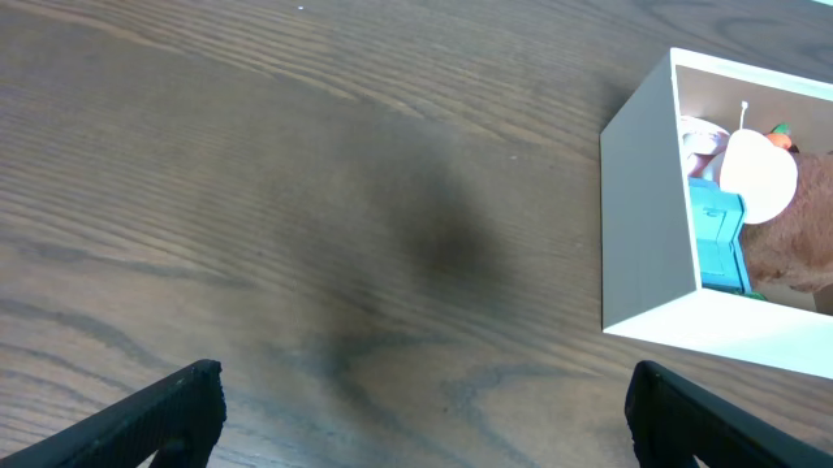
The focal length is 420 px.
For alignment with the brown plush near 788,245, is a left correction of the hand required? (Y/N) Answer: N
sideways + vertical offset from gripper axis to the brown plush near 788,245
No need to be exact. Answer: The gripper should go 26 cm right and 6 cm down.
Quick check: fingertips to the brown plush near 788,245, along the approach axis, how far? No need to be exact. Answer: 19 cm more.
